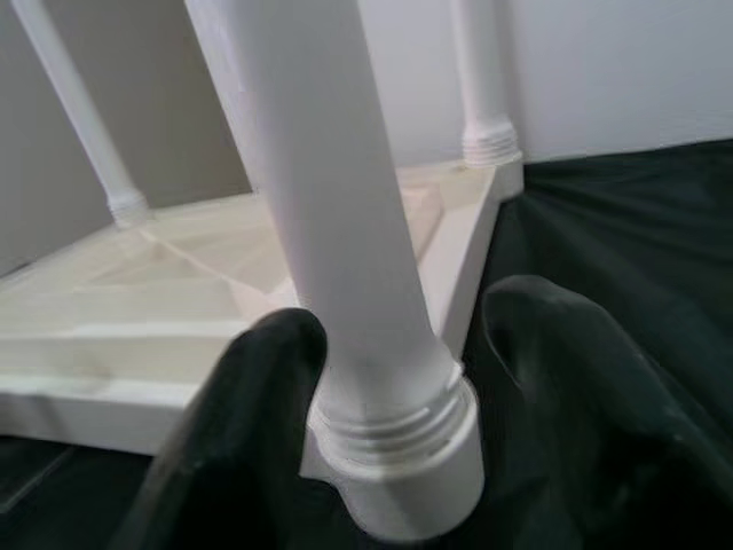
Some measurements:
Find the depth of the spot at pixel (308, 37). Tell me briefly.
Somewhere near 0.109 m.
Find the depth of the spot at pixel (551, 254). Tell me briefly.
Somewhere near 0.320 m.
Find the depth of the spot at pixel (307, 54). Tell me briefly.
Somewhere near 0.110 m.
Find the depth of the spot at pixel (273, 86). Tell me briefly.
Somewhere near 0.112 m.
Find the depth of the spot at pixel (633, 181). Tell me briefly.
Somewhere near 0.427 m.
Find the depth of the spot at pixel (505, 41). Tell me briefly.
Somewhere near 0.429 m.
